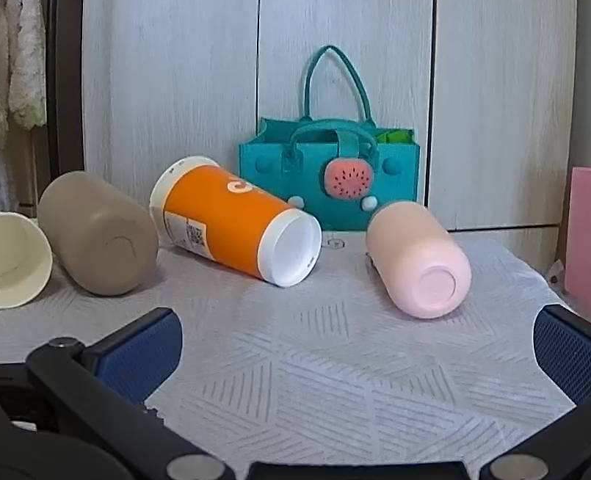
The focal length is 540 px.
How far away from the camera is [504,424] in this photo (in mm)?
243

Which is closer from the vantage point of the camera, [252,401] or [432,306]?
[252,401]

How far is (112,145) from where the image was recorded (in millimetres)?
1001

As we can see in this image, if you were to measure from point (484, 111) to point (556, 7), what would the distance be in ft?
0.95

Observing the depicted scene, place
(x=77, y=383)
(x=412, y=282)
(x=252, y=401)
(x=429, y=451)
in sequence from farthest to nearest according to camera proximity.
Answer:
(x=412, y=282) > (x=252, y=401) > (x=429, y=451) > (x=77, y=383)

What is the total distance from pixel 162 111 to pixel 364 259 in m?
0.66

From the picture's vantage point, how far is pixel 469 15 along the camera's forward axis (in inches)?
38.57

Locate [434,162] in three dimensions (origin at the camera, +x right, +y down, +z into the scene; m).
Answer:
(0.280, -0.155, 1.068)

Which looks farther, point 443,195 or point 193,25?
point 443,195

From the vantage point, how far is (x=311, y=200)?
870mm

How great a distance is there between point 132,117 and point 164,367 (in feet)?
3.11

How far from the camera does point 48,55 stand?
72.9cm

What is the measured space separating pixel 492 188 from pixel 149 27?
0.77m

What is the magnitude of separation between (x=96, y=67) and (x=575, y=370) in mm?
1021

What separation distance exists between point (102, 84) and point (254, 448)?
895 mm

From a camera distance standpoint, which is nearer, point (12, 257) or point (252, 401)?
point (252, 401)

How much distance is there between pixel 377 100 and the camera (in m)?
1.02

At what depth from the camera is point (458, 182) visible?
1088mm

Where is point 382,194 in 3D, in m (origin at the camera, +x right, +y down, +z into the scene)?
(0.140, -0.072, 0.869)

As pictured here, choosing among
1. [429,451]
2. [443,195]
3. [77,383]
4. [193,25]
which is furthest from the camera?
[443,195]

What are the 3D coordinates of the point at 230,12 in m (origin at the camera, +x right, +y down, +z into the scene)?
(-0.128, -0.417, 0.943)

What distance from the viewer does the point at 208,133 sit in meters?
1.01

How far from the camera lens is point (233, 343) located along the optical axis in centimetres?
32.5
